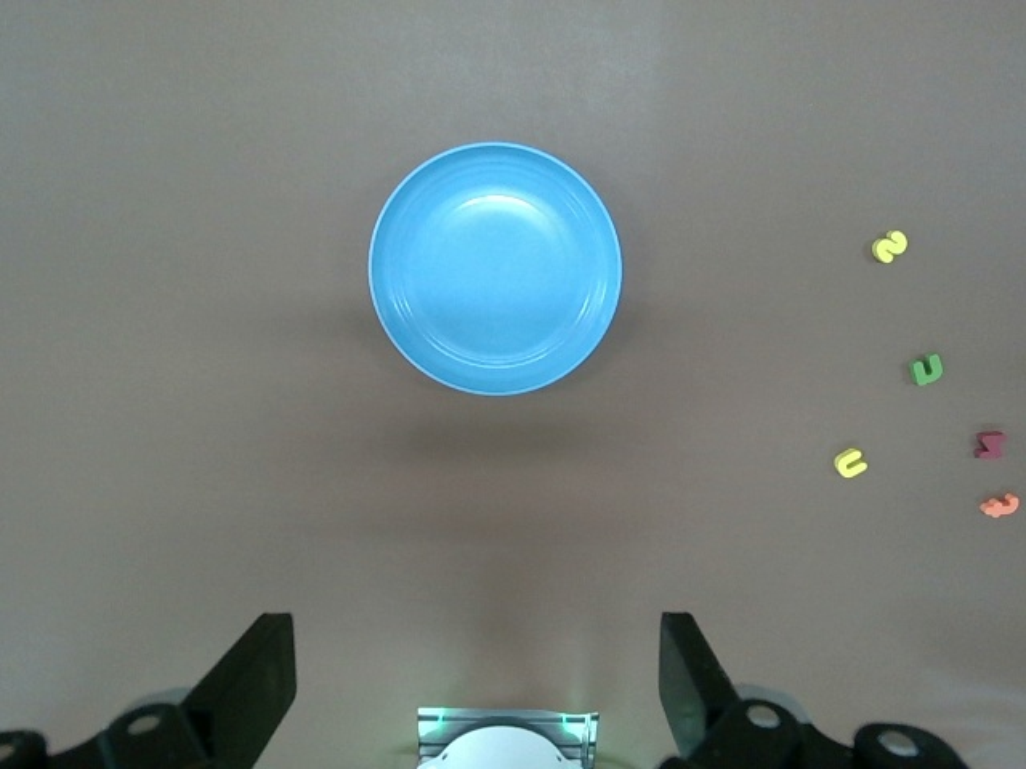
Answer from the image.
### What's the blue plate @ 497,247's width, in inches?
7.7 in

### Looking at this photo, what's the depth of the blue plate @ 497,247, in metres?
0.496 m

